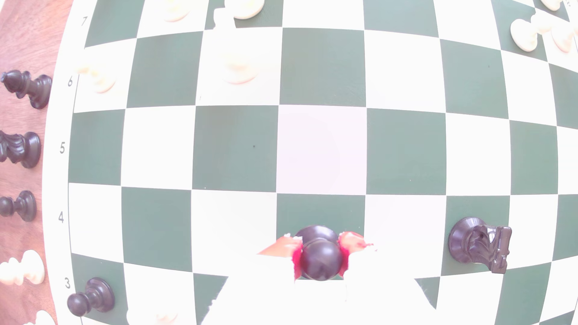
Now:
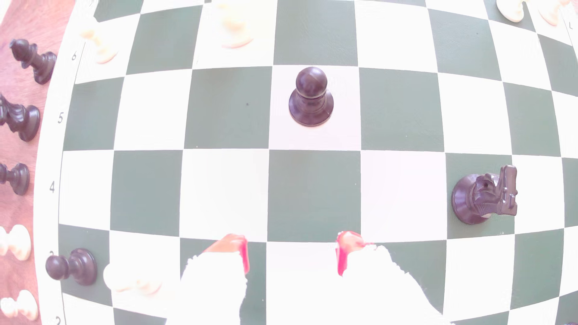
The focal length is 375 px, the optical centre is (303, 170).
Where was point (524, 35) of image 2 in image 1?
[535, 66]
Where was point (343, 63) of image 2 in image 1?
[351, 103]
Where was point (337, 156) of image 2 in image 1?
[341, 200]
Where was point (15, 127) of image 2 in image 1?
[17, 159]
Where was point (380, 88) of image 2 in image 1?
[387, 130]
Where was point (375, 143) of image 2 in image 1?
[379, 186]
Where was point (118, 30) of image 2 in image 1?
[114, 57]
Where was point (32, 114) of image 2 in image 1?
[32, 141]
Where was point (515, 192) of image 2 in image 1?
[507, 253]
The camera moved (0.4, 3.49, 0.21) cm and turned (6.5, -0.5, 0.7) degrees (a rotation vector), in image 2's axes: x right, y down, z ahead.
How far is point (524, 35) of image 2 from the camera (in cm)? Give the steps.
Match in image 1: (535, 66)
Lens distortion: too large to triangulate
Depth by eye ~ 15.7 cm
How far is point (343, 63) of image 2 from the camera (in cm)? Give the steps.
Match in image 1: (351, 103)
Lens distortion: small
Corrected for the turn = (351, 103) rotated by (-6.5, 0.5, -0.7) degrees = (353, 146)
Parallax in y = 146 - 63 = 83 px
Pixels from centre = 146 - 170 = -24 px
Depth = (focal length * move down - pixels from centre * move ahead) / parallax = (375 * 3.49 - (-24) * 0.21) / 83 = (1308.75 - (-5.04)) / 83 = 1313.79 / 83 = 15.8 cm
